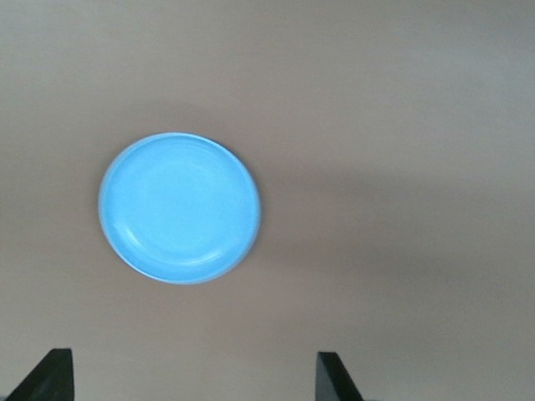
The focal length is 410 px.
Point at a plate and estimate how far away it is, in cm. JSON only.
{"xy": [178, 198], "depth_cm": 53.4}
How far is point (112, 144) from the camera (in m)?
0.52
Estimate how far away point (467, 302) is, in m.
0.58
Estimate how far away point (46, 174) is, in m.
0.53
